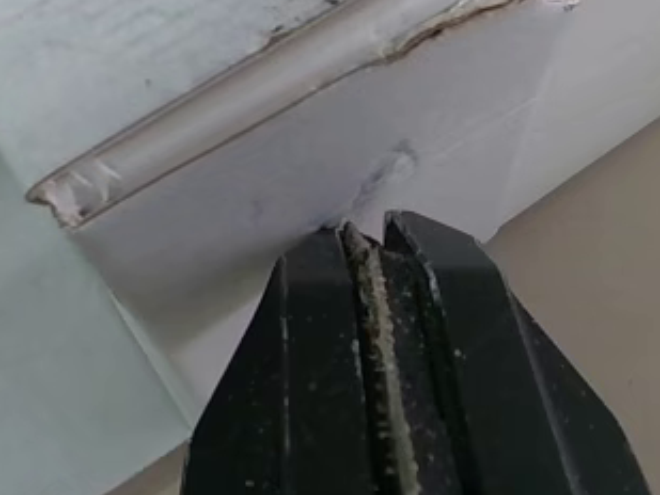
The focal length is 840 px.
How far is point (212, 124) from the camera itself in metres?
0.072

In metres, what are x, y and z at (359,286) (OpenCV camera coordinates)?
(0.003, 0.004, 0.084)

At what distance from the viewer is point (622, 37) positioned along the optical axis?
0.109 meters

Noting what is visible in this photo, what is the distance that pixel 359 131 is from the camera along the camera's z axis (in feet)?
0.284

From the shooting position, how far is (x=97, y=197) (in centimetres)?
7.1

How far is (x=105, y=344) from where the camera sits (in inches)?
5.80

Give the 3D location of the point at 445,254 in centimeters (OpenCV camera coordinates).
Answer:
(1.1, 0.1, 8.5)

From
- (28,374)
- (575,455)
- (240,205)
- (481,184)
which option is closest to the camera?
(575,455)

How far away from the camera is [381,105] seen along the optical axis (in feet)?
0.279

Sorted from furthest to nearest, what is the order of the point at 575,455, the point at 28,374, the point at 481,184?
the point at 28,374 → the point at 481,184 → the point at 575,455

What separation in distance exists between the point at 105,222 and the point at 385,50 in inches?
1.19

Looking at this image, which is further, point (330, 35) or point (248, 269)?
point (248, 269)

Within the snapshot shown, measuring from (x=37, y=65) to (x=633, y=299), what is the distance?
4.37 inches

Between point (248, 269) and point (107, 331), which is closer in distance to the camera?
point (248, 269)

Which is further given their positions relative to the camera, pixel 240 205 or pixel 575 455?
pixel 240 205

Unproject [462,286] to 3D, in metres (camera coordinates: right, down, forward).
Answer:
(0.012, 0.004, 0.079)

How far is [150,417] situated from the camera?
0.469ft

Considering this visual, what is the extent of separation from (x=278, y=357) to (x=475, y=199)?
0.059m

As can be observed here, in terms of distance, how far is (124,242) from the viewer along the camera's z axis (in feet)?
0.253

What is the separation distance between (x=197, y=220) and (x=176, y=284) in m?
0.010

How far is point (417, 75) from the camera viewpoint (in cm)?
8.5

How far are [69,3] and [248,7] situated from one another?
0.056ft

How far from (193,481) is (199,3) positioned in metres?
0.042
